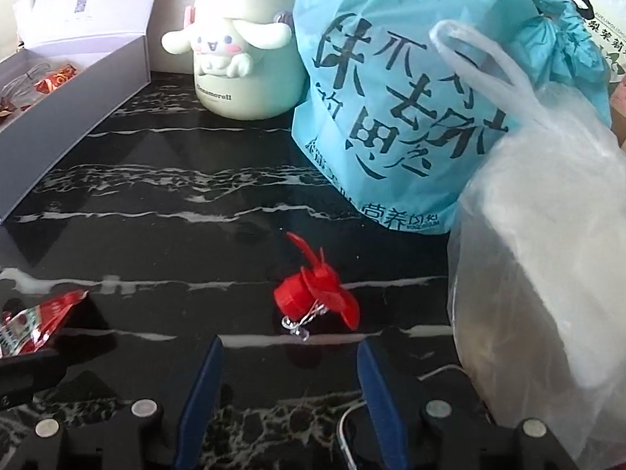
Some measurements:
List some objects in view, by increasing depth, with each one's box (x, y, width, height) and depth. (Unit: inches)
- red plastic toy: [274, 232, 86, 107]; 5.9 in
- red snack wrapper: [35, 64, 43, 30]; 10.5 in

